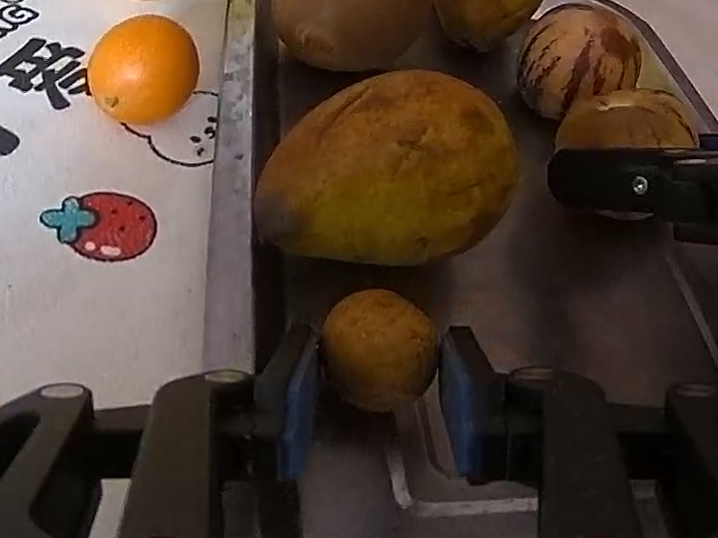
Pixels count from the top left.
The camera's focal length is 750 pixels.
Before the grasp: does the yellow-green fruit at [403, 167] fit within a 1.9 inches grip aperture? (Y/N)
N
